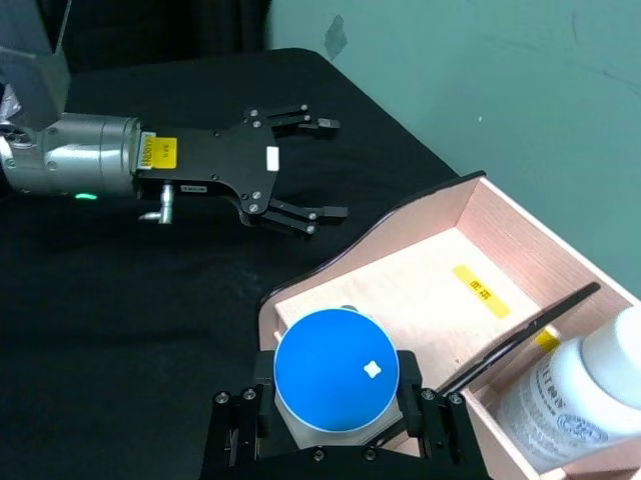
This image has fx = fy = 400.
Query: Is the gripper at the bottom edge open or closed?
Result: Its jaws are closed around an object.
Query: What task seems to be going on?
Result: Handling a container at a wooden box
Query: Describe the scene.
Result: A gripper at the bottom edge holds a white container with a round blue top, beside a light wooden box containing a white bottle and a long dark object. Another robot arm with a black gripper reaches in from the left over a black-covered table. A pale green surface fills the upper right.
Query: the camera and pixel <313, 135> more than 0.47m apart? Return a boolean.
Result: False
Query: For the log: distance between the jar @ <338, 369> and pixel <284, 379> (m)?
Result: 0.020m
